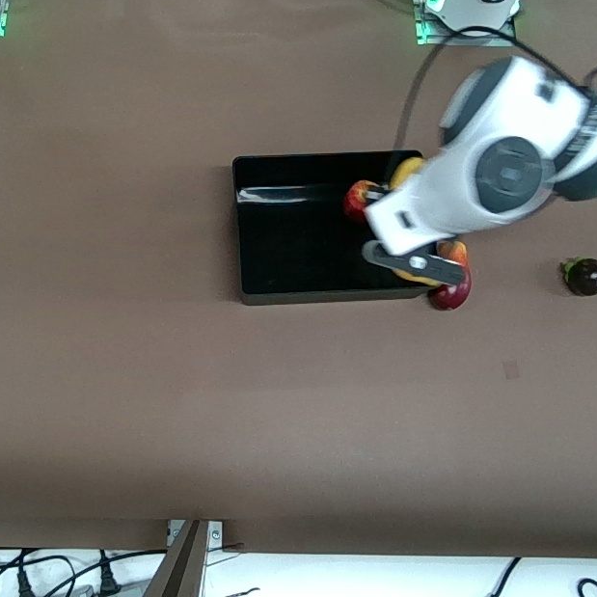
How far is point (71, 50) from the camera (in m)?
1.25
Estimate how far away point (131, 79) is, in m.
1.23
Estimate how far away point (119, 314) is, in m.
1.08
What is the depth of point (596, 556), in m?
0.96
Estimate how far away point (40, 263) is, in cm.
110.6
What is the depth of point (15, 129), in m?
1.19
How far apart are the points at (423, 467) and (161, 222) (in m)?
0.59
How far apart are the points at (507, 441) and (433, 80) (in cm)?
67.1
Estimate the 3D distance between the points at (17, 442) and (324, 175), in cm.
69.2
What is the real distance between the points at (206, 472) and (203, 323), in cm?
23.9
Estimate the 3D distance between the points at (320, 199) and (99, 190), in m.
0.40
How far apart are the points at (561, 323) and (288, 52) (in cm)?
70.0
